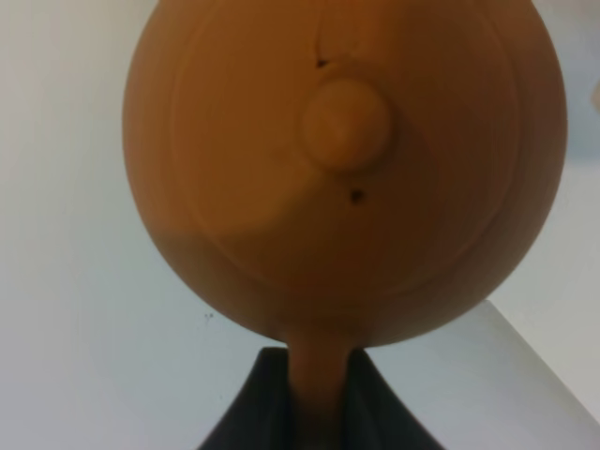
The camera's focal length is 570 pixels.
please estimate depth for the spot at pixel (457, 432) 34.8 cm
How far does the camera sit from the spot at pixel (129, 249)? 28.8 cm
Do you think the spot at pixel (30, 405) or the spot at pixel (105, 88) is closer to the camera? the spot at pixel (105, 88)
